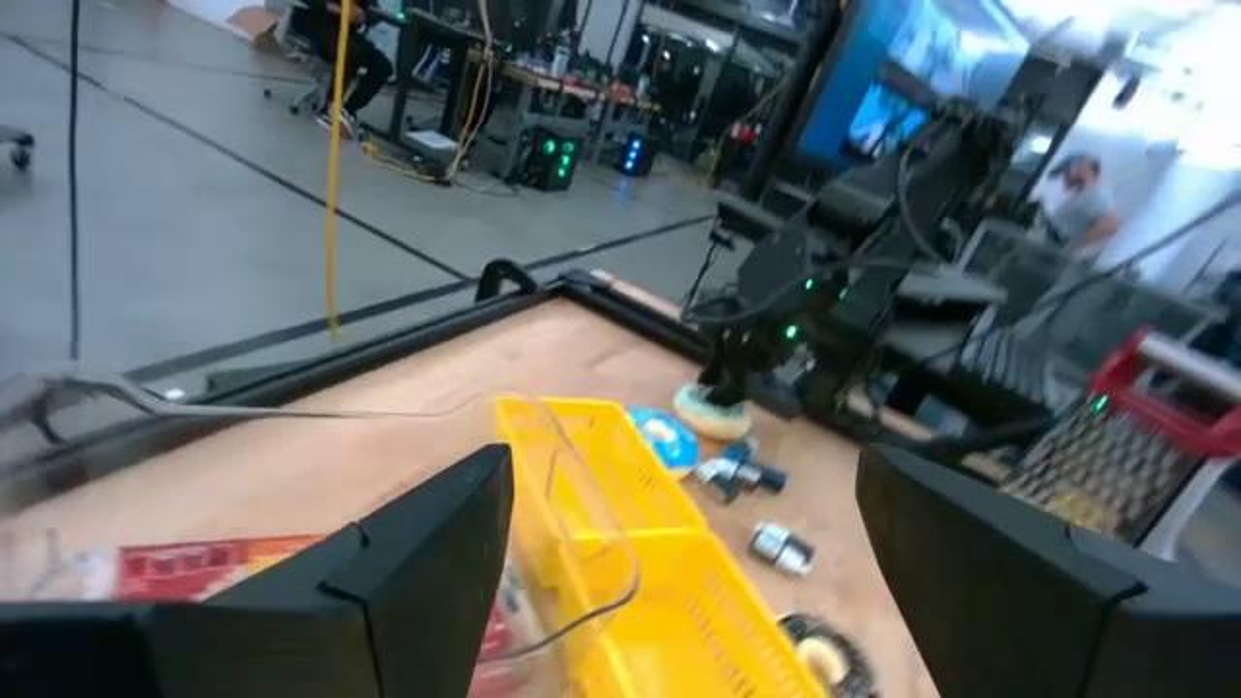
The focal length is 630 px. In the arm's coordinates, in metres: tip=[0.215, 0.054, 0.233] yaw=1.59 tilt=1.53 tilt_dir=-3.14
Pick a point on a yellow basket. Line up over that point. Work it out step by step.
Yellow basket: at (691, 640)
Where the gripper would land: below the image
Gap right in the image ≈ 0.118 m
Gap up in the image ≈ 0.202 m
Image right, in the arm's axes = (cos(yaw), sin(yaw)) = (cos(1.59), sin(1.59)) = (-0.019, 1.000)
Image up, in the arm's axes = (-sin(yaw), cos(yaw)) = (-1.000, -0.019)
Move = gap right × image right + gap up × image up = 0.118 × (-0.019, 1.000) + 0.202 × (-1.000, -0.019) = (-0.204, 0.114) m
Target = tip + move = (0.215, 0.054) + (-0.204, 0.114) = (0.011, 0.168) m
Length of the move = √((-0.204)² + 0.114²) = 0.234 m
Lined up to begin with (within 0.02 m)? 0.234 ≥ 0.02, so no
